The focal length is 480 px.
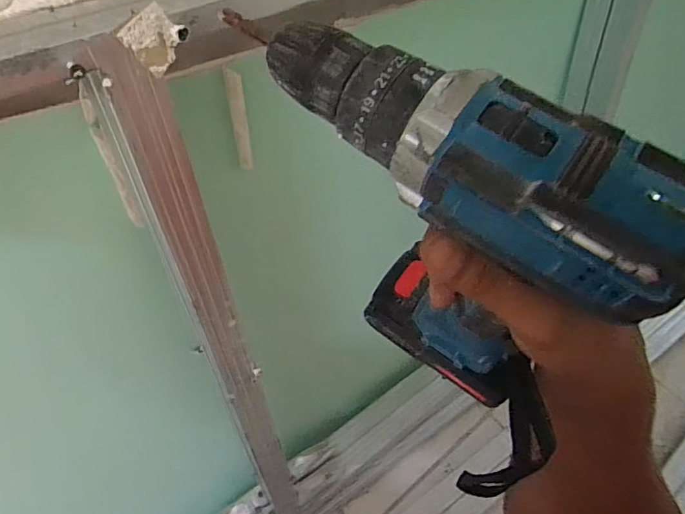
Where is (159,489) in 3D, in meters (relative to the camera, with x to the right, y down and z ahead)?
(-0.282, 0.356, 0.757)

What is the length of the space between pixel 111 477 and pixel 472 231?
2.478 ft

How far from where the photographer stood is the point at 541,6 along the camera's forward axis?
0.63 meters

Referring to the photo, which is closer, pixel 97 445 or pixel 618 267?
pixel 618 267

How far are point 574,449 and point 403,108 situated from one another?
0.24 meters

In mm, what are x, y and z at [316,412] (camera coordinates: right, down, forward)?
(-36, 212, 670)

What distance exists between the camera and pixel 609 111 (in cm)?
63.0

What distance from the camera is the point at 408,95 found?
0.18 m

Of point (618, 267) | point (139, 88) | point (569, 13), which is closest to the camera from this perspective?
point (618, 267)

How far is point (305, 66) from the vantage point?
0.20 metres

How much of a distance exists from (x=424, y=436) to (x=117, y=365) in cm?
50.3

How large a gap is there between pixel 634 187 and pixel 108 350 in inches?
29.89

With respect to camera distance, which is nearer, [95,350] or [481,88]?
[481,88]

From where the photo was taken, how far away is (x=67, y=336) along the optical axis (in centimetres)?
71.9

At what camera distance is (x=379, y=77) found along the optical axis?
0.19 metres

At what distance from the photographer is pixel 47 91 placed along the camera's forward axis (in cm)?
29.3

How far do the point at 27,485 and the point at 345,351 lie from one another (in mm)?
489

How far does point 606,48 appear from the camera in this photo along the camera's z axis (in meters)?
0.60

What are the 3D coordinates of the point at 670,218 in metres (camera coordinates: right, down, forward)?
(0.108, -0.013, 0.158)

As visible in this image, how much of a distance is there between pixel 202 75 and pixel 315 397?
45.6 cm

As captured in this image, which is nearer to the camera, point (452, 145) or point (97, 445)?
point (452, 145)

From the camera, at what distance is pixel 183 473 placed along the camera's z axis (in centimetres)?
76.6

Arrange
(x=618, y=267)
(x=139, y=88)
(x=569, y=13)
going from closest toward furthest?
(x=618, y=267) → (x=139, y=88) → (x=569, y=13)
